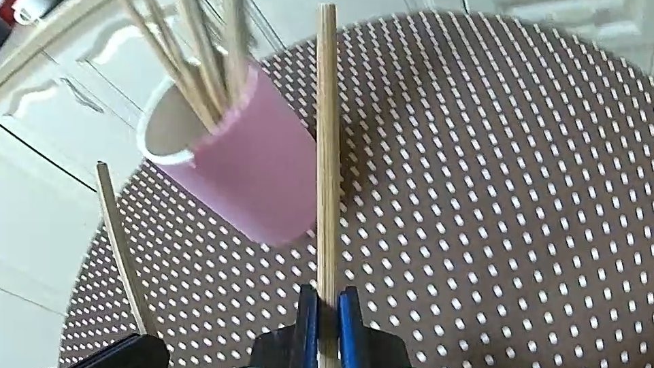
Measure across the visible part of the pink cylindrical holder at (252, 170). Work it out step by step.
Actual size ≈ 7.2 cm
Edge pixels: (201, 200), (283, 98)
Size in pixels = √((283 - 201)² + (200 - 98)²) = 131 px
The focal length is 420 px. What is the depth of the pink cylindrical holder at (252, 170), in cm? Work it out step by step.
Distance = focal length × actual size / size in pixels = 420 × 7.2 / 131 = 23.1 cm
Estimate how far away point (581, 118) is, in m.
0.23
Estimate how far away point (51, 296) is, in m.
1.01
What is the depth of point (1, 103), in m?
0.84
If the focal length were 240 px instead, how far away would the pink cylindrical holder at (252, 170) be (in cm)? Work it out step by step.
Distance = focal length × actual size / size in pixels = 240 × 7.2 / 131 = 13.2 cm
